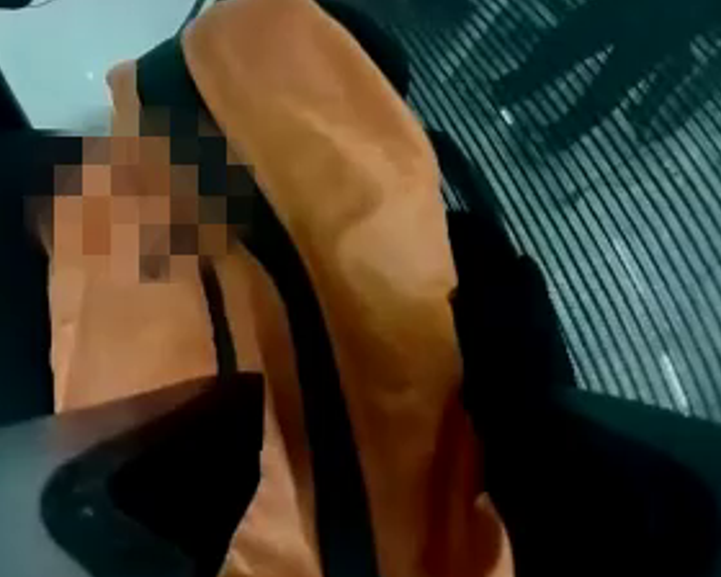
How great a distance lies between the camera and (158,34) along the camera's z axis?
37.22 inches

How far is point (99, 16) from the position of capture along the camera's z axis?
2.838ft

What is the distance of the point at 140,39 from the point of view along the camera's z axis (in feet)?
3.00

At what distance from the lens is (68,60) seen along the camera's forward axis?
79.9 centimetres
